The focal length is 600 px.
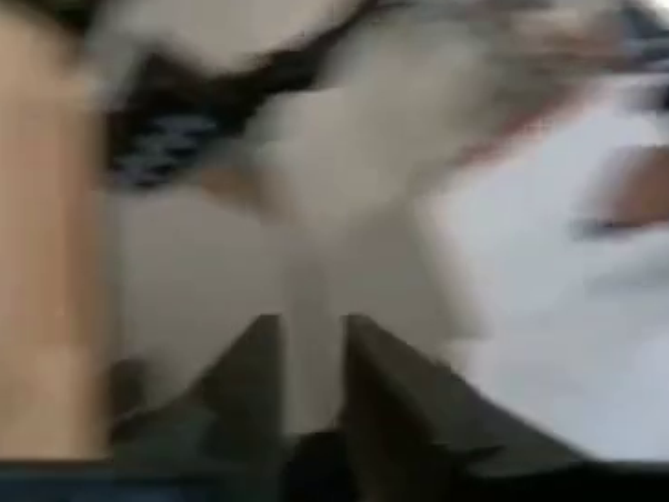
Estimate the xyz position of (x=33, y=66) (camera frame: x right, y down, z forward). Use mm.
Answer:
(-329, -202, 612)

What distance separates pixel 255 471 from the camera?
5.9 centimetres

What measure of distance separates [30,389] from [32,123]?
0.284m

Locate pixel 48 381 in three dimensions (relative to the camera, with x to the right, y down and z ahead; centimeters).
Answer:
(-21.9, 10.1, 43.3)

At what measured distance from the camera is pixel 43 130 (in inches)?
22.39

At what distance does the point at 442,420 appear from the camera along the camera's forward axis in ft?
0.225

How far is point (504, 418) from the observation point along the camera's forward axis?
0.071m

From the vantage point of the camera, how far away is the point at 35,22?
0.658m

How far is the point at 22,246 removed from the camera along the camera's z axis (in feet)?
1.567

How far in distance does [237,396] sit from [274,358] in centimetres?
1.4

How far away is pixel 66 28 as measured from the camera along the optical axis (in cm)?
68.6

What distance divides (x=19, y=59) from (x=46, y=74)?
1.27 inches

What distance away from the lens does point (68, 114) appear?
617 millimetres

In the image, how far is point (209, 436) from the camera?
2.42 inches

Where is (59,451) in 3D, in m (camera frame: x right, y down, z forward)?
(-0.199, 0.146, 0.412)
